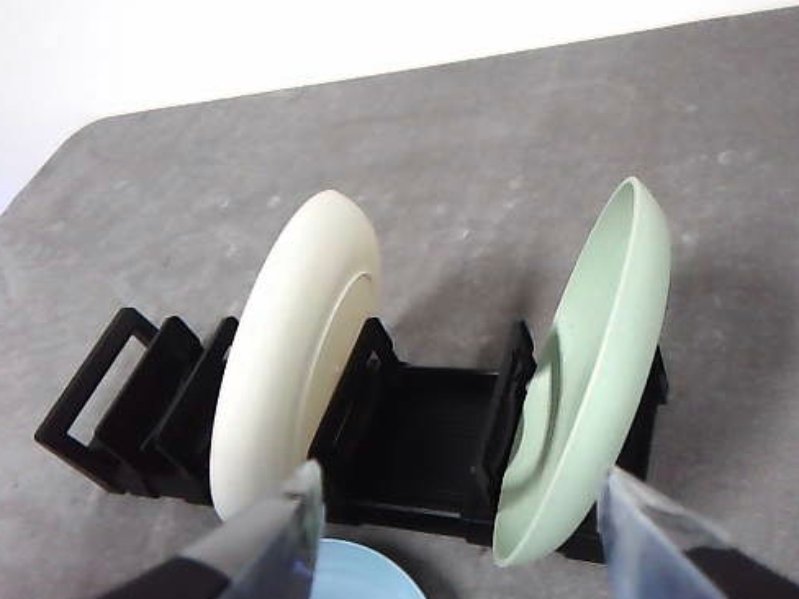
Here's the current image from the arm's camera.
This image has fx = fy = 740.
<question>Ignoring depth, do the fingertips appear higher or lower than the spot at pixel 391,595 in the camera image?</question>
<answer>Higher</answer>
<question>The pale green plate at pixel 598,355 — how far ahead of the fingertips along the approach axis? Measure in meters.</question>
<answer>0.141 m</answer>
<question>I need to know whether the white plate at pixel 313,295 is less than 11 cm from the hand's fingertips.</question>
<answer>Nope</answer>
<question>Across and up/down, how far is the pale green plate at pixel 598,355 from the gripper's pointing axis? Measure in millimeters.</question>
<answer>Right: 51 mm / down: 31 mm</answer>
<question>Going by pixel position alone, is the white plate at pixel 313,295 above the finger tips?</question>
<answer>Yep</answer>
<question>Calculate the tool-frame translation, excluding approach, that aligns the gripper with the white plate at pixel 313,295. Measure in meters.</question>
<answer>Left: 0.071 m / down: 0.033 m</answer>
